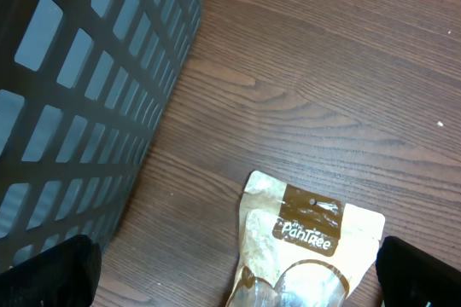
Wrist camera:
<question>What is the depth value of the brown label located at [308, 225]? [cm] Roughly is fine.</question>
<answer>Roughly 30 cm.</answer>
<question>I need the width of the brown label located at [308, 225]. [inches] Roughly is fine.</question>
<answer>Roughly 3 in.</answer>
